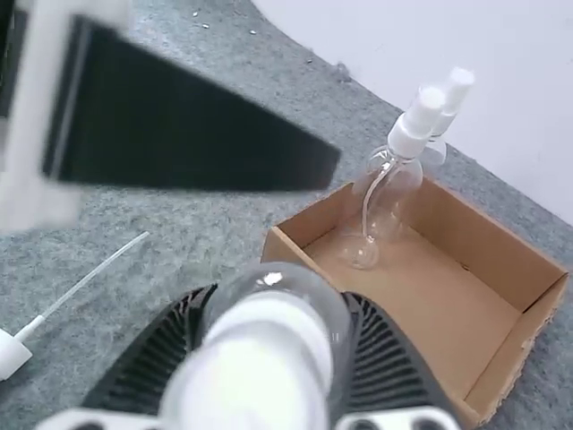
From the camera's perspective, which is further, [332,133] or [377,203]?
[332,133]

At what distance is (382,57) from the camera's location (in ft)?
1.591

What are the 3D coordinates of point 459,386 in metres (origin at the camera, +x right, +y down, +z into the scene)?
(0.111, 0.114, 0.272)

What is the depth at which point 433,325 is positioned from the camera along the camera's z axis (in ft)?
0.980

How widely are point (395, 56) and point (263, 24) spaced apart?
19.9cm

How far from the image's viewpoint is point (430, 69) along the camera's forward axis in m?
0.454

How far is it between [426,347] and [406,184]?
0.120 m

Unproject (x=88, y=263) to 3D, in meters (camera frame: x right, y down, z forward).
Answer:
(-0.137, 0.032, 0.268)

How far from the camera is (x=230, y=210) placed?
0.322 meters

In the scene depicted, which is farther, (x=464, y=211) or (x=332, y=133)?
(x=332, y=133)

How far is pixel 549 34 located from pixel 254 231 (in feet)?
1.052

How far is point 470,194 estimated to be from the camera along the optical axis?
413mm

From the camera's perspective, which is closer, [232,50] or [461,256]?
[461,256]

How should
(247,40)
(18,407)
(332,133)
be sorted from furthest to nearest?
(247,40) > (332,133) > (18,407)

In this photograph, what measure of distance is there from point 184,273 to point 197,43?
0.332 meters

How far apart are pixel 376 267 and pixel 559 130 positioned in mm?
242

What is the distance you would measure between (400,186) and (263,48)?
30.4 centimetres

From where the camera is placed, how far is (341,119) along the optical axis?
44.9 cm

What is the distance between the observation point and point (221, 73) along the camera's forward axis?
459 mm

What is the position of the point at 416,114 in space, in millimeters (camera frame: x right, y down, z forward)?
(77, -65, 257)

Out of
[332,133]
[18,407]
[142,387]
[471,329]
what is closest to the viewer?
[142,387]

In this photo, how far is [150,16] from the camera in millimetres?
513

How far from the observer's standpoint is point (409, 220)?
365 millimetres
